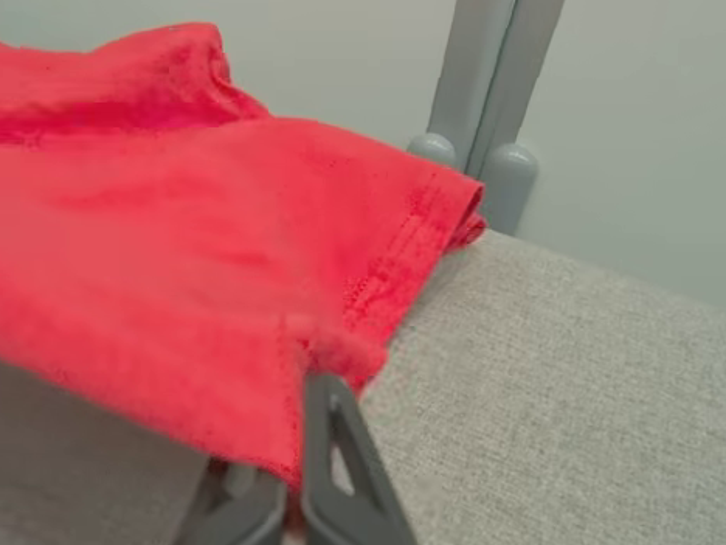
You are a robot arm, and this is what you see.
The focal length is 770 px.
### Say whether the spot at 416,215 is located less than 10 cm from the camera that shot this.
nope

### Say whether the spot at 522,449 is located less than 40 cm from the camera that shot this.
yep

### Say whether the spot at 328,6 is located less than 100 cm from the camera that shot this.
yep

### Say whether the spot at 300,62 is located less than 33 cm from the camera that shot this.
nope

### Say whether the spot at 584,347 is located less than 10 cm from the camera that shot this.
nope

### Say whether the spot at 615,435 is located less than 40 cm from the camera that shot this.
yep

### In the actual world, the spot at 615,435 is how far from the spot at 684,58? [centimetres] Digits only.
36.7

### Guess how far the spot at 684,58 is from the lens. [centimetres] Digits only.
51.4

